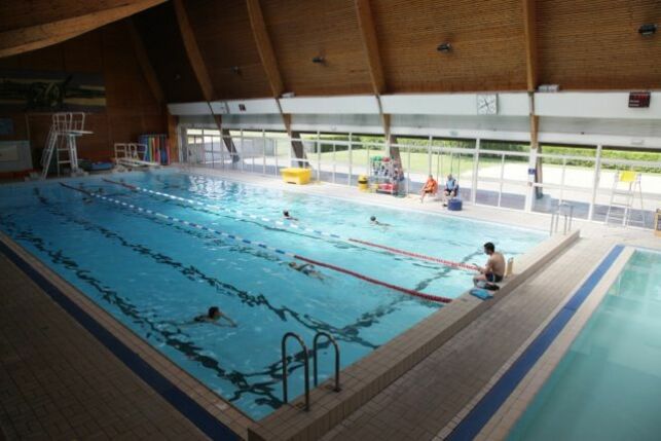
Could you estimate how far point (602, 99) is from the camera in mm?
11148

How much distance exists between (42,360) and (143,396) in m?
1.62

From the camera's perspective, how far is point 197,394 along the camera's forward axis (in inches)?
196

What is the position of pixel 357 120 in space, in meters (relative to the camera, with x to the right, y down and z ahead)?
(0.98, -3.66, 17.19)

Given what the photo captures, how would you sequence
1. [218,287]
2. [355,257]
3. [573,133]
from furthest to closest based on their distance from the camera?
1. [573,133]
2. [355,257]
3. [218,287]

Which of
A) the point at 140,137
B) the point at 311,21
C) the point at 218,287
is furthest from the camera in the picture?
the point at 140,137

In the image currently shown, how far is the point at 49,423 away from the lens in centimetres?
442

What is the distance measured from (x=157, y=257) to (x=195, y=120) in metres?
15.9

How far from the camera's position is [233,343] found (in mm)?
6594

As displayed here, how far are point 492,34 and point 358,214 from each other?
6.06 m

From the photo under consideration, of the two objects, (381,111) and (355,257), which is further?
(381,111)

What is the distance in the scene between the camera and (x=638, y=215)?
13680 millimetres

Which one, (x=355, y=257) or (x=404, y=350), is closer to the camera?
(x=404, y=350)

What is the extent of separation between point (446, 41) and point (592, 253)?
22.1ft

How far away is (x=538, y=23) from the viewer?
11.2m

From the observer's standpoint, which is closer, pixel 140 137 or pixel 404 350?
pixel 404 350

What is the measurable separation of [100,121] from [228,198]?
36.4 feet

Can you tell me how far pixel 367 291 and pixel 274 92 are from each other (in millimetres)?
12038

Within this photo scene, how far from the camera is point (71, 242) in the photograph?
1134 centimetres

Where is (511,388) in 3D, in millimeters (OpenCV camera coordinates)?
(1949, 1805, 5047)

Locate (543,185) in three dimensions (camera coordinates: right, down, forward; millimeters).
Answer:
(6003, -986, 13219)

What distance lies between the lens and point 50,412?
180 inches

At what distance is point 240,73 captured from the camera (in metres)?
19.3
